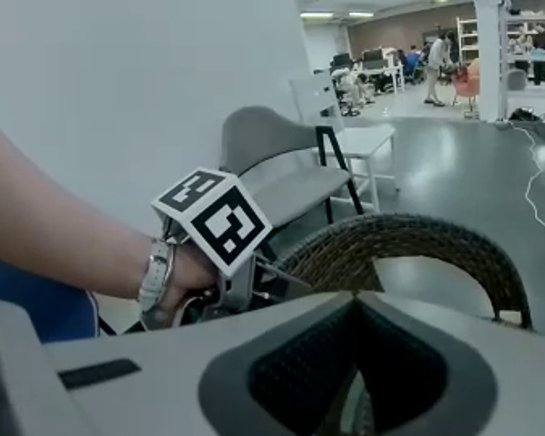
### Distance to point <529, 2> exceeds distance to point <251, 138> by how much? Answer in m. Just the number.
0.89

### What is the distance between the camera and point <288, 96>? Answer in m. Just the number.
1.31

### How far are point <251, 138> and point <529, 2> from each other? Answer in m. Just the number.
6.88

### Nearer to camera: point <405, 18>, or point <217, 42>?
point <217, 42>

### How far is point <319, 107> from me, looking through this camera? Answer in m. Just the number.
1.32

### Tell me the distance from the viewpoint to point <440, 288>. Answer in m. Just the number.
0.82

